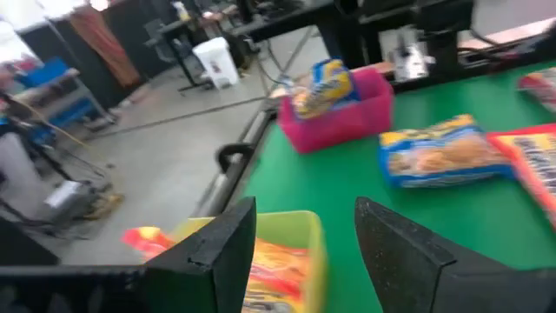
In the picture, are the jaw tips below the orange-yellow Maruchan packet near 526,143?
Yes.
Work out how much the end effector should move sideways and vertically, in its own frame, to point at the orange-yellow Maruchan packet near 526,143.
Right by 25.3 centimetres, down by 3.1 centimetres.
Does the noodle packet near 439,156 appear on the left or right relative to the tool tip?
Right.
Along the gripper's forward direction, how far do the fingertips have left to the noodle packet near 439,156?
About 21.3 centimetres.
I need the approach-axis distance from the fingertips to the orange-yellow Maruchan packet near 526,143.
About 19.1 centimetres.
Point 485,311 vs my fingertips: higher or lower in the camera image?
Lower.
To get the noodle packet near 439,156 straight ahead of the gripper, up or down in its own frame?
Down.
